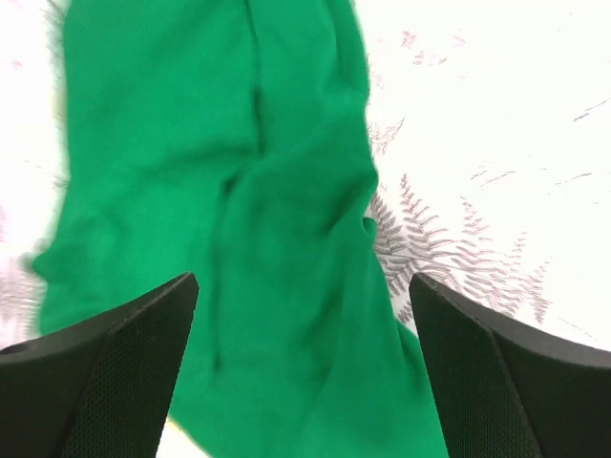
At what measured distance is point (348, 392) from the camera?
21.3 centimetres

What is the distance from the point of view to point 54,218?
287 mm

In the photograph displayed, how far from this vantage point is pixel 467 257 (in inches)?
8.77

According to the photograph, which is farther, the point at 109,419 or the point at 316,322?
the point at 316,322

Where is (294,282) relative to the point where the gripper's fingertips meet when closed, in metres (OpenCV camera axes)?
(-0.005, 0.010, 0.074)

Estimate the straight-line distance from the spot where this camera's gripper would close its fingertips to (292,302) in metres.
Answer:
0.08

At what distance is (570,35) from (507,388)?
0.711ft

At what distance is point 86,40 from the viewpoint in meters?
0.26

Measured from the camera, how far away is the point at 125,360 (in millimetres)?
92

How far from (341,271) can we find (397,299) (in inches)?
1.89

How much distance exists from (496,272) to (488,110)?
9.5 cm

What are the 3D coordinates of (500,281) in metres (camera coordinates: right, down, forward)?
(0.115, 0.029, 0.219)

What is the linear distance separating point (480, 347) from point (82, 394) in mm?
88

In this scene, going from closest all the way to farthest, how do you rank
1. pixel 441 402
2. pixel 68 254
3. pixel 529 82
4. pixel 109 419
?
pixel 109 419
pixel 441 402
pixel 529 82
pixel 68 254

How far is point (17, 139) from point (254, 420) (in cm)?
28.0

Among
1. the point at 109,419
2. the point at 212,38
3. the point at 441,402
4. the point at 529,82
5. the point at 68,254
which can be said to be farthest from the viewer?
the point at 68,254

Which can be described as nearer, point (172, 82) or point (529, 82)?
point (529, 82)

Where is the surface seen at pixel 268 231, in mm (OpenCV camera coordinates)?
(-22, -1, 226)

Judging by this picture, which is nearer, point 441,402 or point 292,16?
point 441,402

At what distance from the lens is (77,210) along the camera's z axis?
10.97 inches

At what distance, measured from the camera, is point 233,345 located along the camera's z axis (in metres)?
0.24

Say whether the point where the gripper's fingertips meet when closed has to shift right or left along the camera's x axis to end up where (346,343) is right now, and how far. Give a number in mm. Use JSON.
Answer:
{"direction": "right", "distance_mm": 24}

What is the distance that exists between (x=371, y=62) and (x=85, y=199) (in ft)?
0.73

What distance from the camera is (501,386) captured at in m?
0.08

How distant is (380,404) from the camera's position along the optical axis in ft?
0.68

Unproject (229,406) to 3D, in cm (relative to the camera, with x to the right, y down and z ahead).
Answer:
(-5.2, 11.9, 25.6)

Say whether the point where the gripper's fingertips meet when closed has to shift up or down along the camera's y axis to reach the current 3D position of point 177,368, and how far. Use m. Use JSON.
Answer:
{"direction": "down", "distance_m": 0.027}
